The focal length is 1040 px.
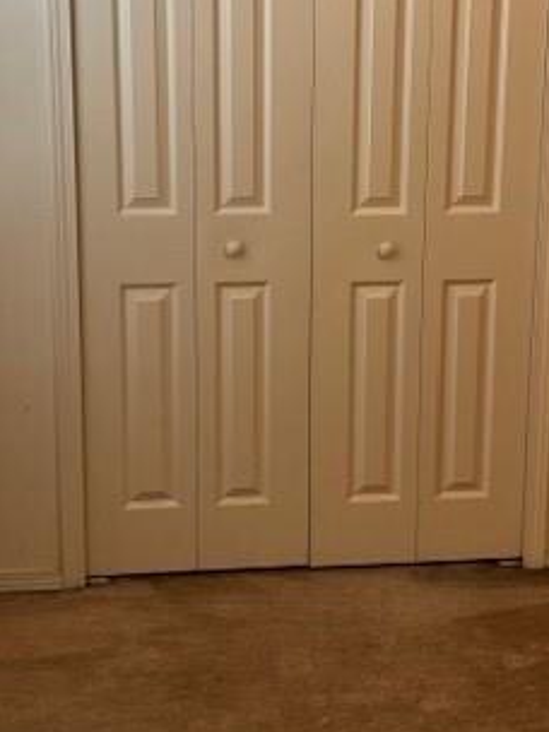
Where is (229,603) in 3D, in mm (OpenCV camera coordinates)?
(-111, 585, 2676)

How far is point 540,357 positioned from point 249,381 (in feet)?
2.48

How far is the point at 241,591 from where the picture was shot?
273 centimetres

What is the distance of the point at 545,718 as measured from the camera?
7.36 feet

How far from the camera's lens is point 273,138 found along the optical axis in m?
2.50

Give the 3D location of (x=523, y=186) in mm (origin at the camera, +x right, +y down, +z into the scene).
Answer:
(627, -453, 2602)

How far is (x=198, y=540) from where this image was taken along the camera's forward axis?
2.77 meters

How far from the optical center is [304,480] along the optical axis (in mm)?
2770

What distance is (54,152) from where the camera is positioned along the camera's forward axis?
243 cm

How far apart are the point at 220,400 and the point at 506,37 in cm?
115

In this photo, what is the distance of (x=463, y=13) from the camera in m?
2.46

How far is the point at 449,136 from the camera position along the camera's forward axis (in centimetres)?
255

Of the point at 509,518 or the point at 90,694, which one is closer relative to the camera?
the point at 90,694

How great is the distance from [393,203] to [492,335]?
17.3 inches

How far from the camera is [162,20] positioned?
94.2 inches

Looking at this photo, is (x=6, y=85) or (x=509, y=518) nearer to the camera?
(x=6, y=85)

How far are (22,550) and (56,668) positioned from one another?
39 centimetres

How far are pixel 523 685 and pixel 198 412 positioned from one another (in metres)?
0.99

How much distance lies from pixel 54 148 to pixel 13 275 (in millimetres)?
326

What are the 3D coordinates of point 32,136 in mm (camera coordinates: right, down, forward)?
(-572, -544, 2421)
